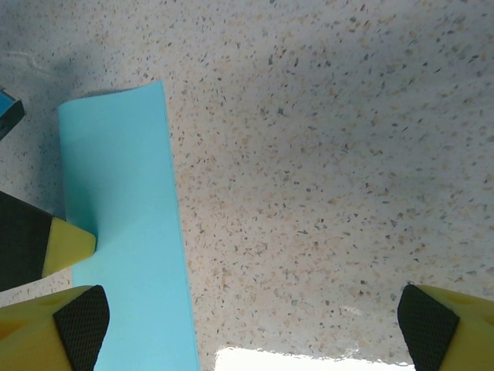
How far forward until the jaws are level with the blue paper sheet located at (120, 195)? [centimetres] Number only.
13
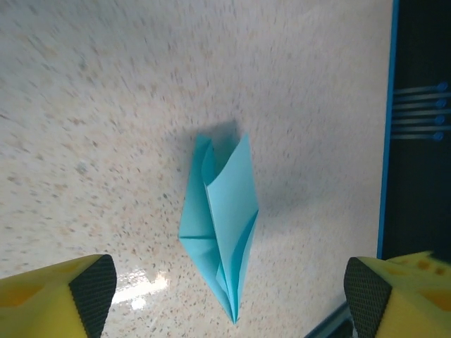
How far forward until the jaws are level with the blue paper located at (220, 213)? [centimetres] Number only.
13
